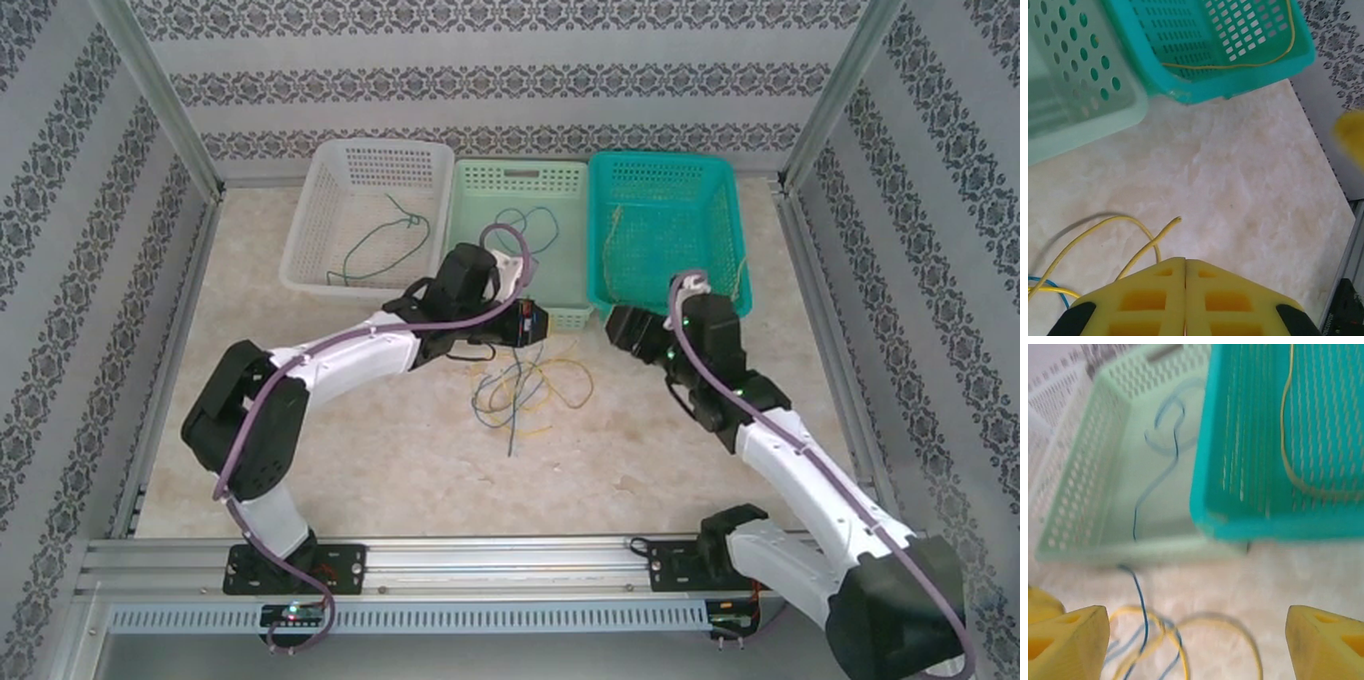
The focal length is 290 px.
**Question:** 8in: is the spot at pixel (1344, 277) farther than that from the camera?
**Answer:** Yes

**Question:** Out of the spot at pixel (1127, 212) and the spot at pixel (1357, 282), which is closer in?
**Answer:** The spot at pixel (1127, 212).

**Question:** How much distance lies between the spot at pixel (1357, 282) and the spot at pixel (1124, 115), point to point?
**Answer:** Around 20.0in.

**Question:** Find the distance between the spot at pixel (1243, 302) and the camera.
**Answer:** Maybe 2.8in.

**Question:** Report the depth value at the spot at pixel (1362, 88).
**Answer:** 20.6in, roughly.

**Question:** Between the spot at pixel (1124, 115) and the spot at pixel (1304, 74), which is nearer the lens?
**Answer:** The spot at pixel (1124, 115).

